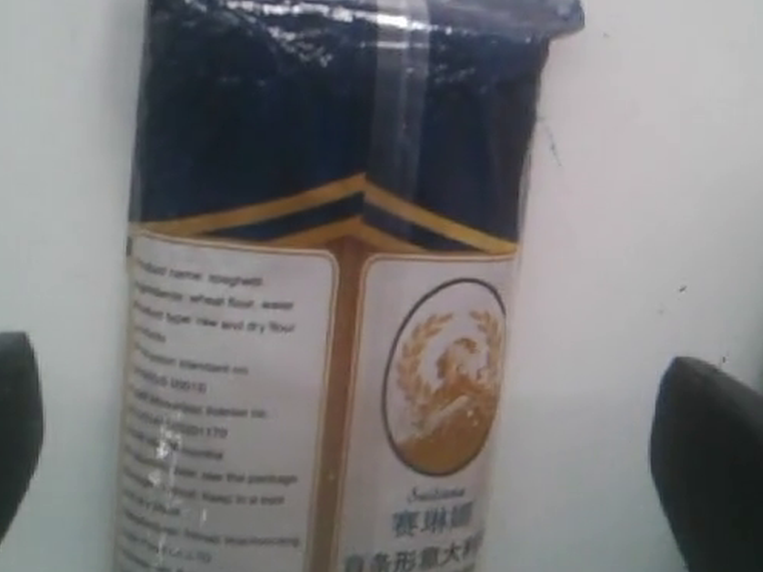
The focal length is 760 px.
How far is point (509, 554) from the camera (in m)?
0.199
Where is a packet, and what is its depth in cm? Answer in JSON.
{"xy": [329, 262], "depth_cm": 14.5}
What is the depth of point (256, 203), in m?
0.142
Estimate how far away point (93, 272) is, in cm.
17.1
